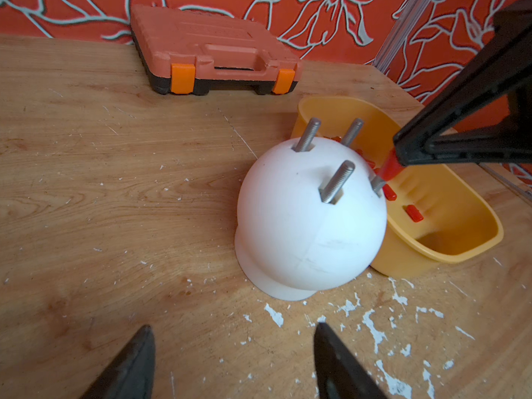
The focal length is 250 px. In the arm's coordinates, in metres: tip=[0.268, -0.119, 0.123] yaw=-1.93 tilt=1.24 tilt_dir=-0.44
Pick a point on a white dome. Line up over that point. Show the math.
White dome: at (308, 229)
Going straight down, the gripper lands at: (197, 386)
Gap right in the image ≈ 0.052 m
Gap up in the image ≈ 0.064 m
Image right, in the arm's axes = (cos(yaw), sin(yaw)) = (cos(-1.93), sin(-1.93)) = (-0.352, -0.936)
Image up, in the arm's axes = (-sin(yaw), cos(yaw)) = (0.936, -0.352)
Move = gap right × image right + gap up × image up = 0.052 × (-0.352, -0.936) + 0.064 × (0.936, -0.352) = (0.042, -0.071) m
Goal = tip + move = (0.268, -0.119) + (0.042, -0.071) = (0.310, -0.190) m
Length of the move = √(0.042² + (-0.071)²) = 0.082 m
Already lined up (within 0.02 m)? 0.082 ≥ 0.02, so no
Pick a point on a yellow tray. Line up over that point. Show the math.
Yellow tray: at (413, 262)
Going straight down, the gripper lands at: (197, 386)
Gap right in the image ≈ 0.186 m
Gap up in the image ≈ 0.086 m
Image right, in the arm's axes = (cos(yaw), sin(yaw)) = (cos(-1.93), sin(-1.93)) = (-0.352, -0.936)
Image up, in the arm's axes = (-sin(yaw), cos(yaw)) = (0.936, -0.352)
Move = gap right × image right + gap up × image up = 0.186 × (-0.352, -0.936) + 0.086 × (0.936, -0.352) = (0.015, -0.204) m
Goal = tip + move = (0.268, -0.119) + (0.015, -0.204) = (0.283, -0.323) m
Length of the move = √(0.015² + (-0.204)²) = 0.205 m
Already lined up (within 0.02 m)? 0.205 ≥ 0.02, so no
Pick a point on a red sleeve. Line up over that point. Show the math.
Red sleeve: at (390, 166)
Going straight down, the gripper lands at: (197, 386)
Gap right in the image ≈ 0.099 m
Gap up in the image ≈ 0.093 m
Image right, in the arm's axes = (cos(yaw), sin(yaw)) = (cos(-1.93), sin(-1.93)) = (-0.352, -0.936)
Image up, in the arm's axes = (-sin(yaw), cos(yaw)) = (0.936, -0.352)
Move = gap right × image right + gap up × image up = 0.099 × (-0.352, -0.936) + 0.093 × (0.936, -0.352) = (0.052, -0.125) m
Goal = tip + move = (0.268, -0.119) + (0.052, -0.125) = (0.320, -0.244) m
Length of the move = √(0.052² + (-0.125)²) = 0.135 m
Already lined up (within 0.02 m)? 0.135 ≥ 0.02, so no
